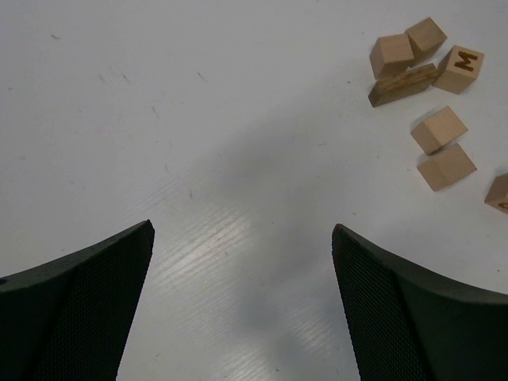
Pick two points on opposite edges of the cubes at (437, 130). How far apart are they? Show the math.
True size ≈ 3.0 cm
Opposite edges: (429, 117), (447, 144)
Apparent size = √((447 − 429)² + (144 − 117)²) = 32 px
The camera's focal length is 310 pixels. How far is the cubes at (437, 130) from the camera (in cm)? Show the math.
Distance from the camera = focal length × true size / apparent size = 310 × 3.0 / 32 = 29.1 cm
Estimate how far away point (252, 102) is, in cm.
33.3
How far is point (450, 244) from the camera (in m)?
0.290
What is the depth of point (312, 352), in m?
0.278
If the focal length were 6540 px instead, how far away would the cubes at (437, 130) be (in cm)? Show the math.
Distance from the camera = focal length × true size / apparent size = 6540 × 3.0 / 32 = 613.1 cm
